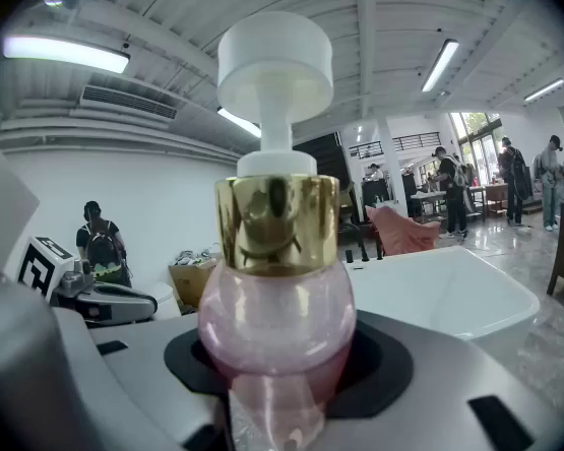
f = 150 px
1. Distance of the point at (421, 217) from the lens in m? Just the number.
2.73
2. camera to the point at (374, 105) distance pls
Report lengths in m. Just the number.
2.51
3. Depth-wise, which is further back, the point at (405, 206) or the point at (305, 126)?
point at (305, 126)
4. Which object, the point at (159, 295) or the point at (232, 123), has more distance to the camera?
point at (232, 123)
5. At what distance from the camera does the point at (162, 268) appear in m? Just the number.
2.02
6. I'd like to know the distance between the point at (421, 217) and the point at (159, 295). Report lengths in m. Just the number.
4.86
